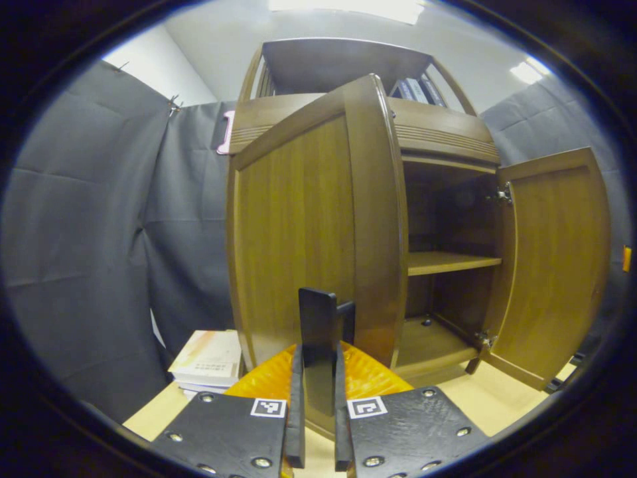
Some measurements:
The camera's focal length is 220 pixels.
Input: distance from camera to the spot at (392, 204)? Round it. Answer in a sentence.
Output: It's about 0.13m away.
Input: For this image, determine the depth of the spot at (361, 265). Round it. Answer in a sentence.
Output: It's 0.15m away.
Input: If you measured from the camera, would the spot at (177, 129) or the spot at (396, 320) be closer? Answer in a sentence.
Output: That would be the spot at (396, 320).
